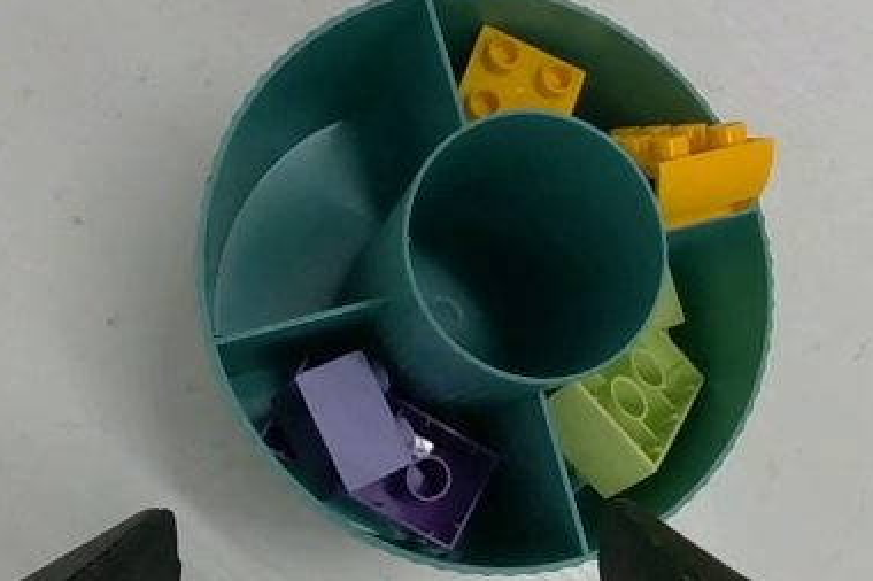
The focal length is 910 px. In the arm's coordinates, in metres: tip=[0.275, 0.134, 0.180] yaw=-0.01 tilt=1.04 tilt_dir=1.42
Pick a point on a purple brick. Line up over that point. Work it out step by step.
Purple brick: pixel (433, 492)
Going straight down, the gripper lands at: (335, 531)
Gap right in the image ≈ 0.034 m
Gap up in the image ≈ 0.011 m
Image right, in the arm's axes = (cos(yaw), sin(yaw)) = (cos(-0.01), sin(-0.01)) = (1.000, -0.010)
Image up, in the arm's axes = (-sin(yaw), cos(yaw)) = (0.010, 1.000)
Move = gap right × image right + gap up × image up = 0.034 × (1.000, -0.010) + 0.011 × (0.010, 1.000) = (0.034, 0.011) m
New position = tip + move = (0.275, 0.134) + (0.034, 0.011) = (0.309, 0.145) m
Distance to move = √(0.034² + 0.011²) = 0.036 m
Lined up before the move (within 0.02 m)? 0.036 ≥ 0.02, so no
